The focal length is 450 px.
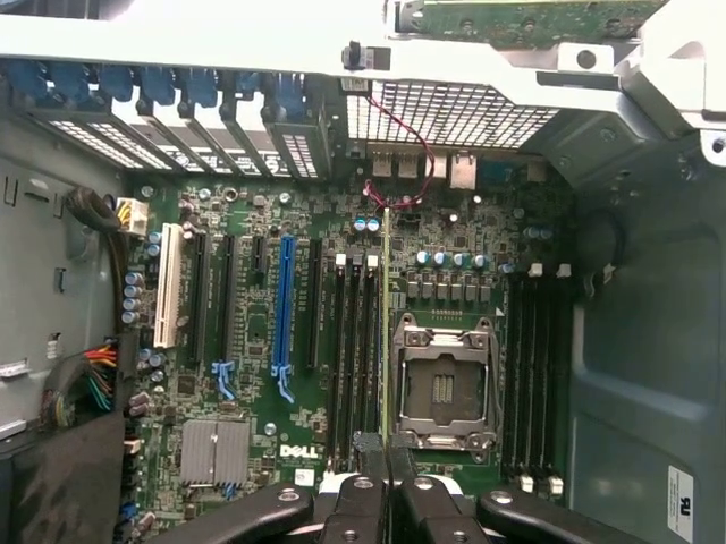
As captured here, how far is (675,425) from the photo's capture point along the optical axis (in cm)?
21.5

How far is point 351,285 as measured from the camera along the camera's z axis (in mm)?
317

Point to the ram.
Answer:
(387, 329)

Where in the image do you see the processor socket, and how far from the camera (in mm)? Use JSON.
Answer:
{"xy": [444, 381], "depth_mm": 315}

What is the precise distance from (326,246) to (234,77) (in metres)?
0.138

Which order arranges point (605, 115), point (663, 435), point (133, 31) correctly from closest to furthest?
1. point (133, 31)
2. point (605, 115)
3. point (663, 435)

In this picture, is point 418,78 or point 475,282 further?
point 475,282

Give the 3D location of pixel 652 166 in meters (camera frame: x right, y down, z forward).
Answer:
(0.145, -0.055, 0.221)

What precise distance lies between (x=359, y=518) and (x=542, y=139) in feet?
0.799

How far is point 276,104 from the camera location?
8.38 inches

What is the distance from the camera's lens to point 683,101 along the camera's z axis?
18.0 centimetres

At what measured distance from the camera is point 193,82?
0.202m

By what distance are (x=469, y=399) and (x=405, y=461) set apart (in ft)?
0.646

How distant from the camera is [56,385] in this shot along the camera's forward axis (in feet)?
0.810

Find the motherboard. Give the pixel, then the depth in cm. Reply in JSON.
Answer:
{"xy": [250, 374], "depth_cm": 31.5}

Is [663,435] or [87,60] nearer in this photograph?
[87,60]

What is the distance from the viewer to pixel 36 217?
23.8 centimetres

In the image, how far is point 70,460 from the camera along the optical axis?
236mm

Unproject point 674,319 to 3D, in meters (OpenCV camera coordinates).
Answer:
(0.155, 0.021, 0.219)

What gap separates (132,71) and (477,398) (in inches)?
11.15
